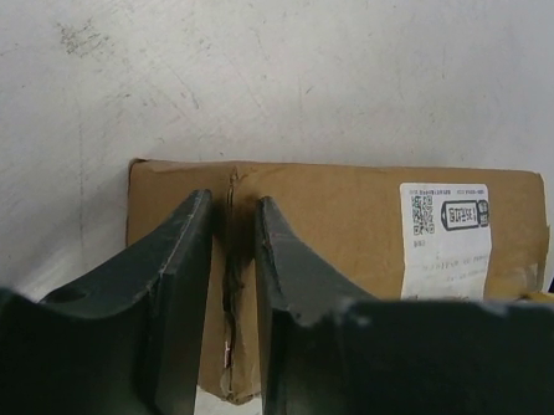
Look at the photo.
(1) Quick one: is the box at <405, 231> right or left of the gripper in the frame?
Solution: right
(2) On which side of the white printed label at <444, 215> does the gripper appear in the picture, right or left?
Solution: left
